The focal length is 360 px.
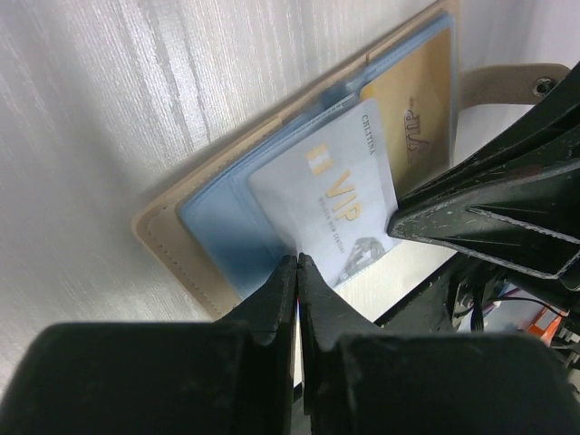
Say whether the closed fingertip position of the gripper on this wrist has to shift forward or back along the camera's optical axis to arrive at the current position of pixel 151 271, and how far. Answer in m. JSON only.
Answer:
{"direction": "back", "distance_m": 0.032}

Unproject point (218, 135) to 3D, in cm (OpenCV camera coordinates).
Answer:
(-2.4, -2.6, 11.1)

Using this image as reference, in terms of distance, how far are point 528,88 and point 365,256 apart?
0.115 m

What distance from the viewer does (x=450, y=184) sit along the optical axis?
16.0cm

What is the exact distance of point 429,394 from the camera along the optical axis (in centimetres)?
3.0

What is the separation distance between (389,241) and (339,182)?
56mm

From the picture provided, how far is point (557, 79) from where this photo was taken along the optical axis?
162mm

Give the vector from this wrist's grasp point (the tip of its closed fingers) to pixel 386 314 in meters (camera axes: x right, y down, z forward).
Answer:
(0.065, 0.050, 0.105)

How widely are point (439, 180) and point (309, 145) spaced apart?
0.073 metres

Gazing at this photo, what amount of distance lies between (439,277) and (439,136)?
0.140 metres

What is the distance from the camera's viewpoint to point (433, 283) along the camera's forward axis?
27.4 cm

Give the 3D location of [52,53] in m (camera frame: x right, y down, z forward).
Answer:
(-0.054, -0.036, 0.078)

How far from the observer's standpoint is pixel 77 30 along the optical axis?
0.258ft

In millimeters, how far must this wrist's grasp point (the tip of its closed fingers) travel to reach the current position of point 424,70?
99

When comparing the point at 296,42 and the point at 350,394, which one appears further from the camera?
the point at 296,42

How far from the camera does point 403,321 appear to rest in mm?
269

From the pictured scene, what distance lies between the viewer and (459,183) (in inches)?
6.18

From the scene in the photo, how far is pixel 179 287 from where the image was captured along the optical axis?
0.126m

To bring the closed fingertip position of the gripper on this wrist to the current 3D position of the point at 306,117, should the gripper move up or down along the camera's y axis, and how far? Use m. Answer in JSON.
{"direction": "up", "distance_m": 0.055}

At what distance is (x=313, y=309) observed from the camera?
0.288 feet

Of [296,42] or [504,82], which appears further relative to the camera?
[504,82]

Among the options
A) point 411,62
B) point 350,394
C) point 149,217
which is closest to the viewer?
point 350,394

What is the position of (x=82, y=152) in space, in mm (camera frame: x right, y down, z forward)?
(-54, -17, 90)

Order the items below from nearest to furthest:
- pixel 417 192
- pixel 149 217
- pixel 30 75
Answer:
1. pixel 30 75
2. pixel 149 217
3. pixel 417 192

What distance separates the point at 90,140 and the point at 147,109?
0.017m

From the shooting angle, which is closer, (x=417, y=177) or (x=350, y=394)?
(x=350, y=394)

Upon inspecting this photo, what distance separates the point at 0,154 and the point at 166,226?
44mm
